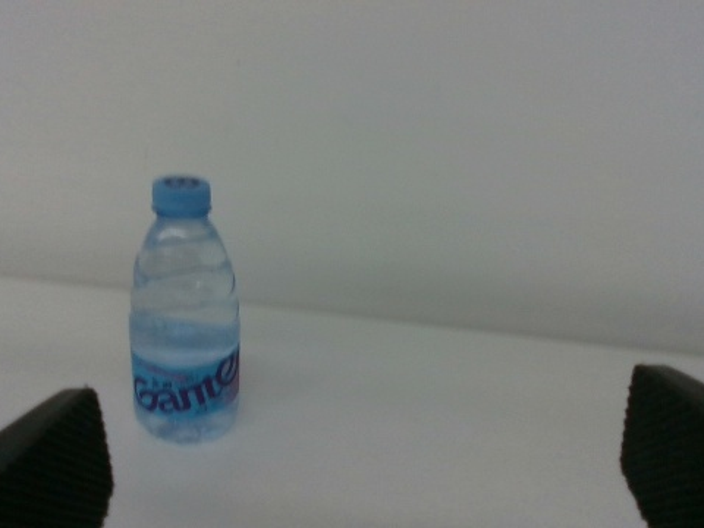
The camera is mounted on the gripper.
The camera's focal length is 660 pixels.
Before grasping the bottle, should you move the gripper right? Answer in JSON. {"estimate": false}
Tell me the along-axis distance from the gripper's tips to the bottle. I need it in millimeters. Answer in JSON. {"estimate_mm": 245}
